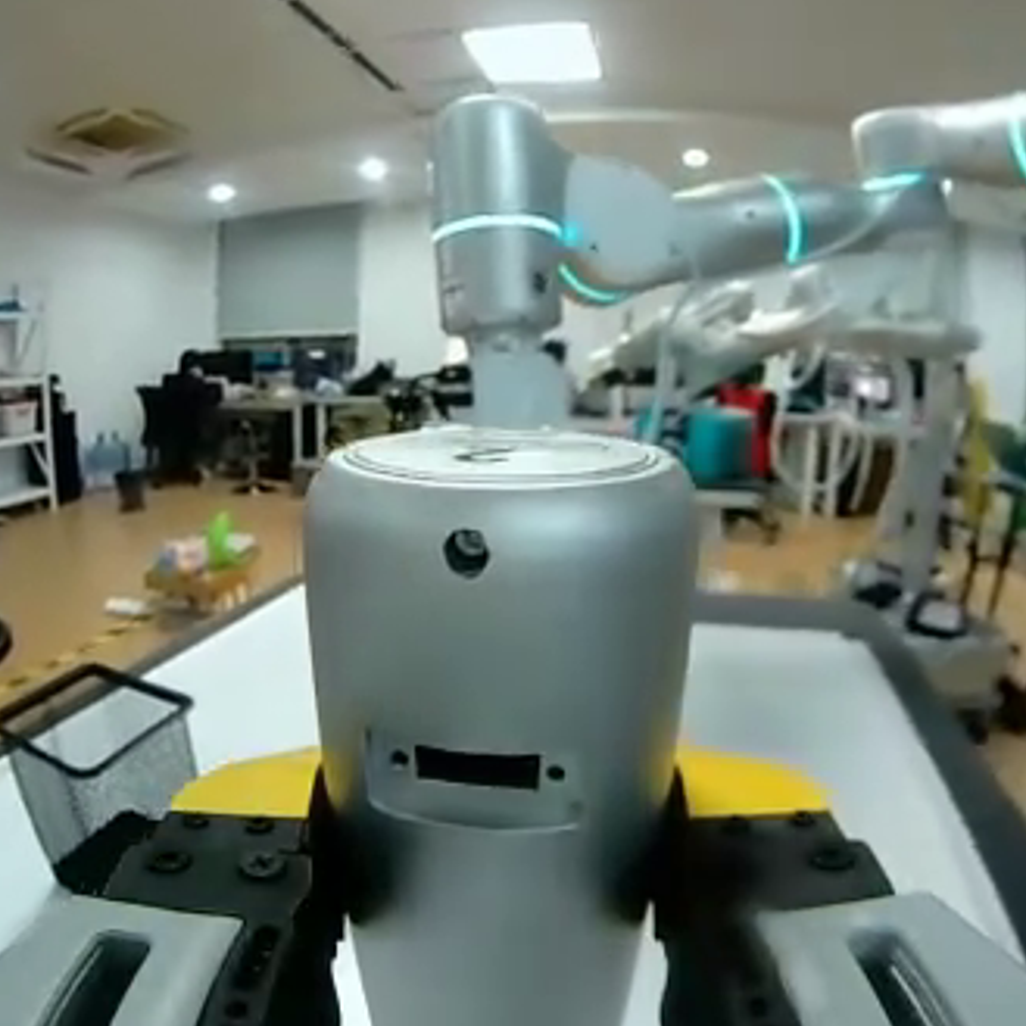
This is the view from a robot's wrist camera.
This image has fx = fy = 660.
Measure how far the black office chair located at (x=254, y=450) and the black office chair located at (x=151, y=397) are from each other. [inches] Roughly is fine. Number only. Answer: 42
